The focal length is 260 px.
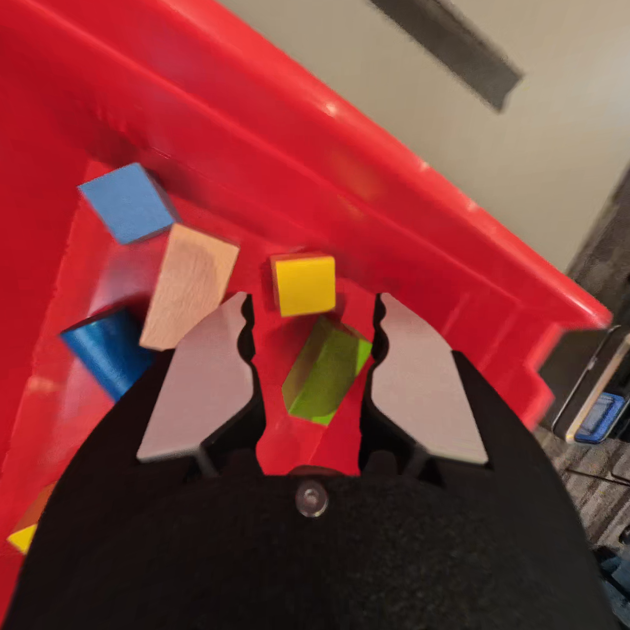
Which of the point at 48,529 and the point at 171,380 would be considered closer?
the point at 48,529

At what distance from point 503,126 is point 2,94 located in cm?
24.4

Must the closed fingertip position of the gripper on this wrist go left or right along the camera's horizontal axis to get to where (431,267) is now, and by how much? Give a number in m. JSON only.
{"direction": "right", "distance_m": 0.055}

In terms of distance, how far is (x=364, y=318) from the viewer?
0.187 metres

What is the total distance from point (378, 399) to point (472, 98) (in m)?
0.197

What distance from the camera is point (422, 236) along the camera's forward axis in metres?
0.093

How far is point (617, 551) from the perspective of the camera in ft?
7.579

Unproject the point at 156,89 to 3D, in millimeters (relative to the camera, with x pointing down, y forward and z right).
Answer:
(-59, 70, -42)

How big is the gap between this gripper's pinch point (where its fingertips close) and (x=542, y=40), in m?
0.213

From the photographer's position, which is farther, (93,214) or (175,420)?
(93,214)

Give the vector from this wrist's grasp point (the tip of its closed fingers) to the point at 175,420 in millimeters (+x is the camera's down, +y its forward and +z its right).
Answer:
(36, -77, -35)

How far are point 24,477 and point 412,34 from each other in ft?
1.099

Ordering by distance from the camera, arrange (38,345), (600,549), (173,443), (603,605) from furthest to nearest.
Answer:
(600,549), (38,345), (173,443), (603,605)

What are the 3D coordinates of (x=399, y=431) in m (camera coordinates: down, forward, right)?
(0.029, 0.065, 0.021)

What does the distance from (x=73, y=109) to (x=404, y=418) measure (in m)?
0.157

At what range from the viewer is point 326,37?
0.134 meters

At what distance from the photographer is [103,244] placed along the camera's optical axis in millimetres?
134

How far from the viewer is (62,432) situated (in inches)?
6.13

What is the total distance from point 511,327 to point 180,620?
14.0 centimetres

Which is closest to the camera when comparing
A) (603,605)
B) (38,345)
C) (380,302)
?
(603,605)

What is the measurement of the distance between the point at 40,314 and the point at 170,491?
0.453 feet

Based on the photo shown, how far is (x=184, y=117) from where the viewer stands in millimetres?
79

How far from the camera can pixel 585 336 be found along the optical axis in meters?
0.894

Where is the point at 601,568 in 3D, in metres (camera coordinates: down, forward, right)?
(2.083, 2.169, 2.352)

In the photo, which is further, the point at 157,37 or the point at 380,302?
the point at 380,302

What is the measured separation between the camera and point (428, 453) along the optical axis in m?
0.060

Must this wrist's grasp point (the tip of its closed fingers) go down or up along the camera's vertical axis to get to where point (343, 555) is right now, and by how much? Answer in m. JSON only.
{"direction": "down", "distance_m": 0.048}
